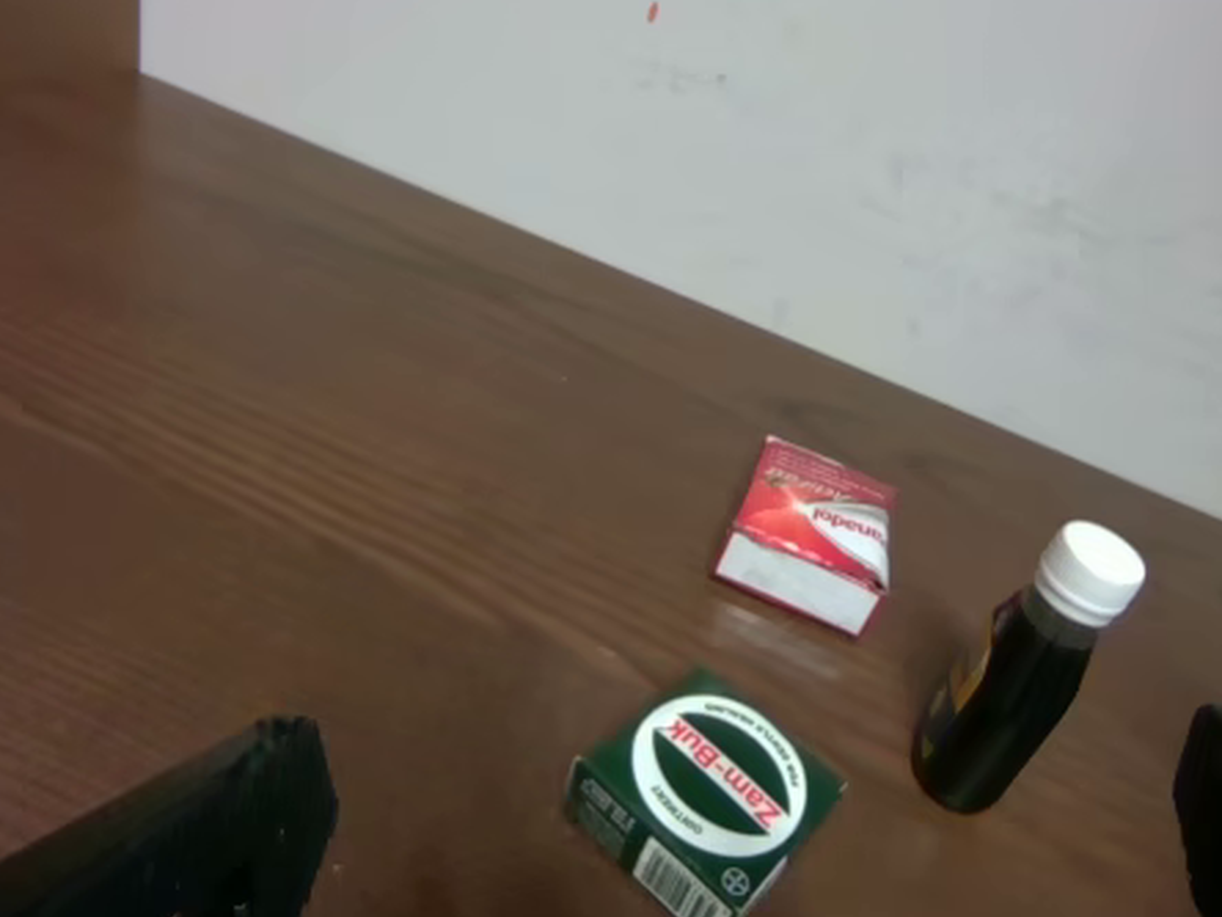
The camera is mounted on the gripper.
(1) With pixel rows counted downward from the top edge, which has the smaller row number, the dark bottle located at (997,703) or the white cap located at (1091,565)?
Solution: the white cap
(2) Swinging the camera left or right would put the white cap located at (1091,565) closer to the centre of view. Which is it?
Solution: right
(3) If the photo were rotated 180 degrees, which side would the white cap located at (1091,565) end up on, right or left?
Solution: left
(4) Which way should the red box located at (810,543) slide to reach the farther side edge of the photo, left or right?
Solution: left
